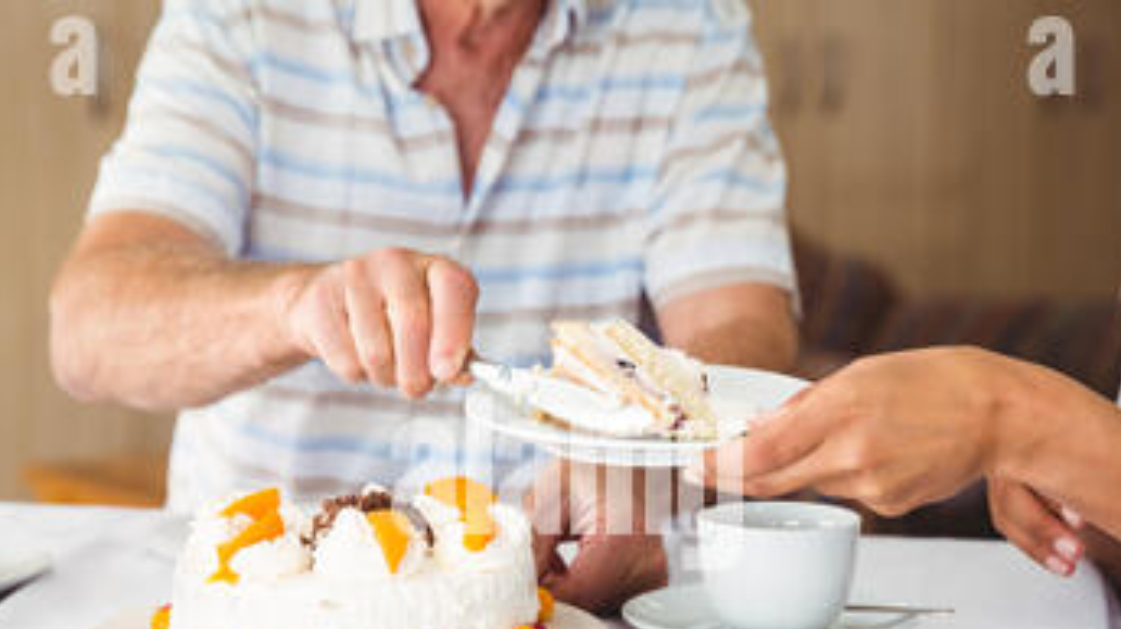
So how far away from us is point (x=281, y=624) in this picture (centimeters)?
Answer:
114.9 cm
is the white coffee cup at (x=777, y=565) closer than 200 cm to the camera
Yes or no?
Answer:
yes
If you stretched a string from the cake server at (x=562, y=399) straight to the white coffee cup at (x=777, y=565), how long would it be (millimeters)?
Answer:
155 mm
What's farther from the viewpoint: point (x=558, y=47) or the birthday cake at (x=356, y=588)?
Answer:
point (x=558, y=47)
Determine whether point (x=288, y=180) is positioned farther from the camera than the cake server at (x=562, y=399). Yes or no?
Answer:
yes
